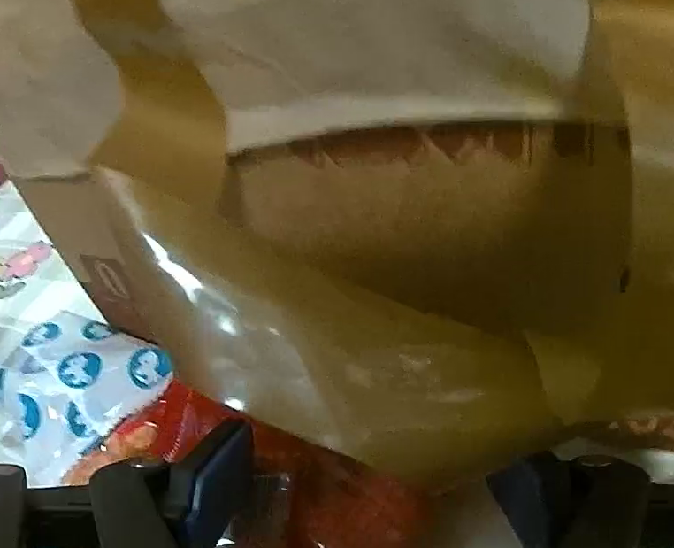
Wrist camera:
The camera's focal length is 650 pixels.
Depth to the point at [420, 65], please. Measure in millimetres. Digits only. 102
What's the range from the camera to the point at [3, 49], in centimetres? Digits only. 16.1
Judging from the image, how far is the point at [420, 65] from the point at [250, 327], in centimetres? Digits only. 4.9
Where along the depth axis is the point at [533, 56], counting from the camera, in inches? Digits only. 3.6
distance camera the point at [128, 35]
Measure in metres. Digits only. 0.132
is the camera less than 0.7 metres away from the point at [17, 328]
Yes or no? Yes
